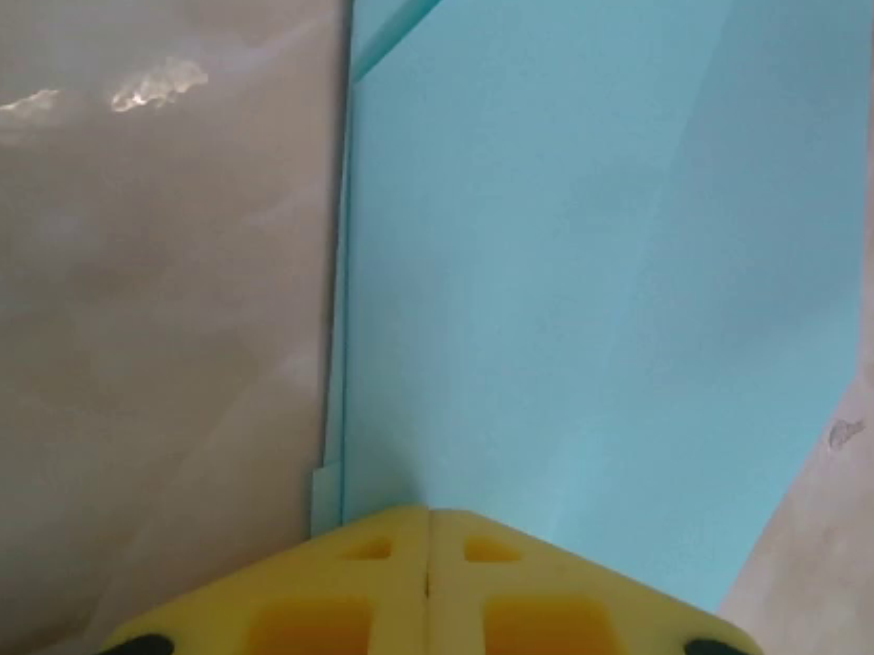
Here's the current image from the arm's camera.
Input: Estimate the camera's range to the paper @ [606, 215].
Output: 0.105 m.
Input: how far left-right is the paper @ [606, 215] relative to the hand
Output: Right by 0.022 m.
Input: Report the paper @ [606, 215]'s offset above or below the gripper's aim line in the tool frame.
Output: Up by 0.030 m.
